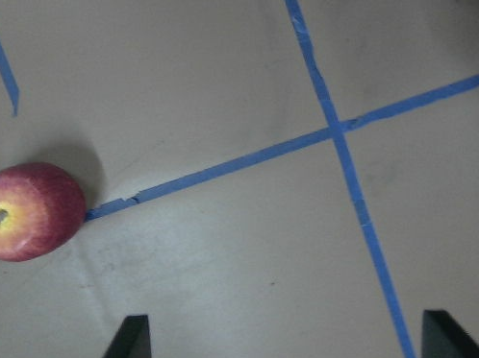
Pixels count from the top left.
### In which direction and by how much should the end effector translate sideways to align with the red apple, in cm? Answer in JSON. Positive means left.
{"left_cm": 17}

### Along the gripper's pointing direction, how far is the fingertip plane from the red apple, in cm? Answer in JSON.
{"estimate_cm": 16}

